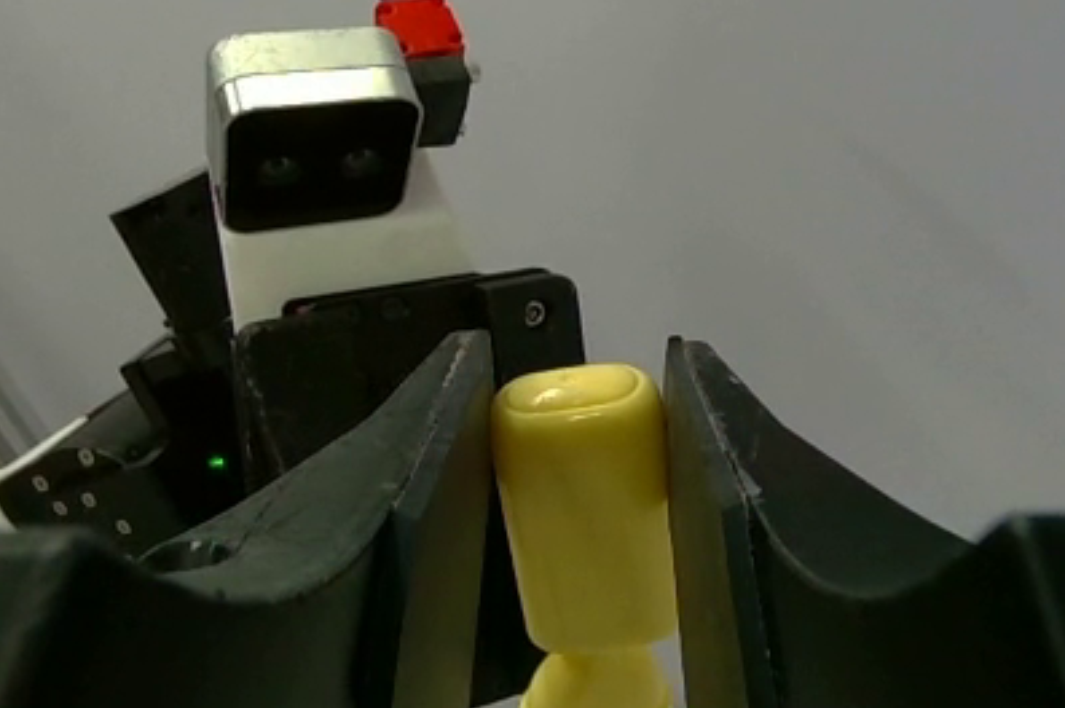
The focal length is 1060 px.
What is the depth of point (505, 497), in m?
0.14
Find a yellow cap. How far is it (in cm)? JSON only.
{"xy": [578, 433], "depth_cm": 13.8}
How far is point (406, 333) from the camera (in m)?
0.24
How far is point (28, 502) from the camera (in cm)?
33.3
